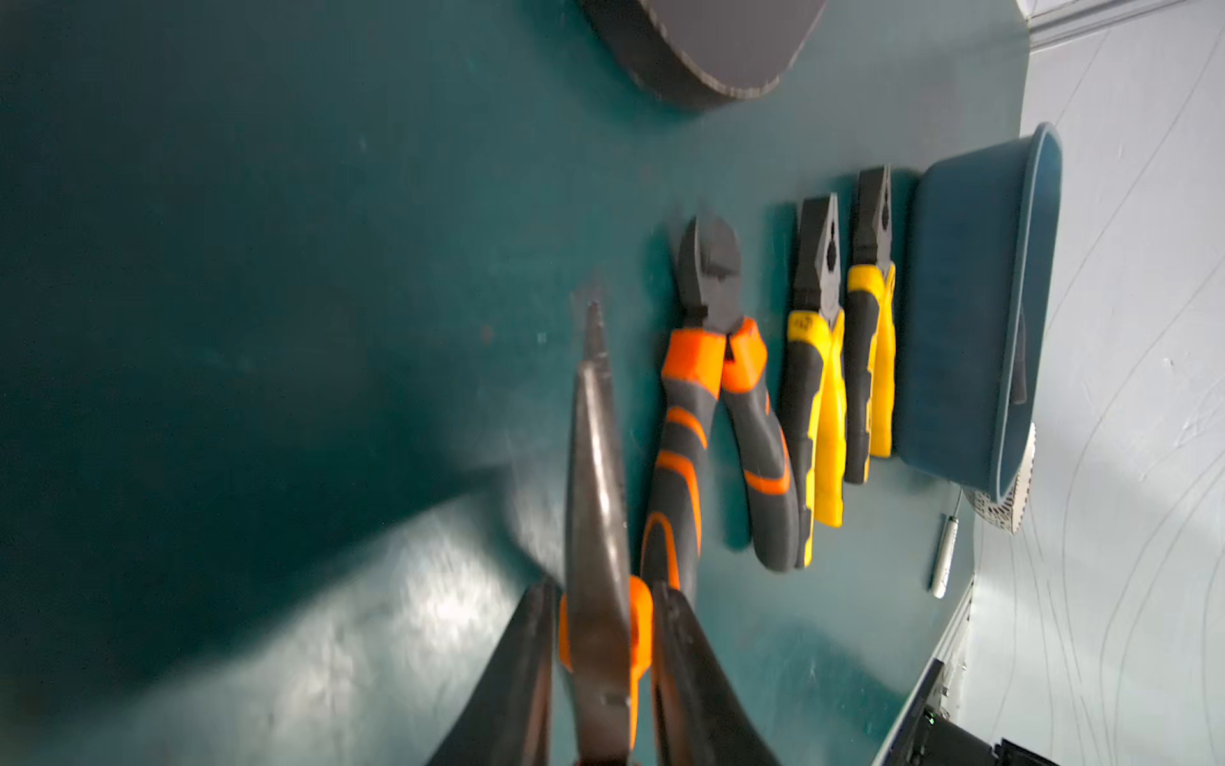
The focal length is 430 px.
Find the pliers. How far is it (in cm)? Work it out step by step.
Location: (814, 387)
Endpoints: (812, 198), (812, 533)
Size in the image = 533 − 198 = 335 px
Real size ≈ 15.6 cm
Distance from the camera = focal length × real size ÷ size in the image = 430 × 15.6 ÷ 335 = 20.0 cm
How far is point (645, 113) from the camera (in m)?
0.138
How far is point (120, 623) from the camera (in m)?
0.074
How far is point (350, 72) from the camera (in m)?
0.087
